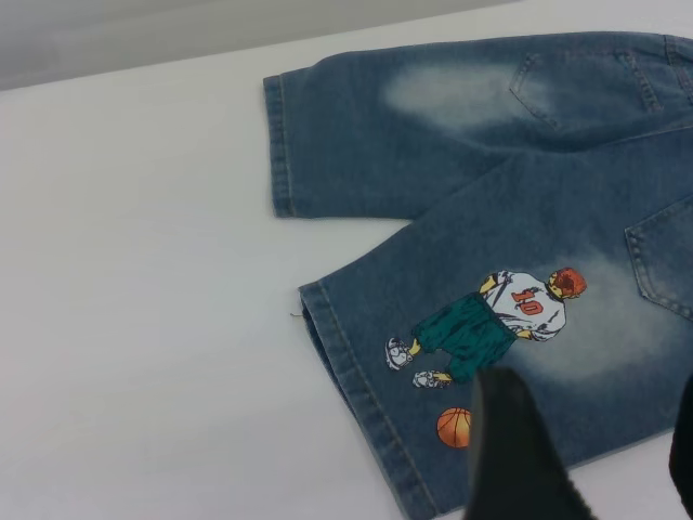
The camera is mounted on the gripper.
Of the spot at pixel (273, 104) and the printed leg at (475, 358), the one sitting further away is the spot at pixel (273, 104).
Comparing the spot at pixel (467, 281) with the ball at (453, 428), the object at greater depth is the spot at pixel (467, 281).
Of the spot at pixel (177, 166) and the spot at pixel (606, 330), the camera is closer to the spot at pixel (606, 330).
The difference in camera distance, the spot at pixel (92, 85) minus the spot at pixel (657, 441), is 24 cm.
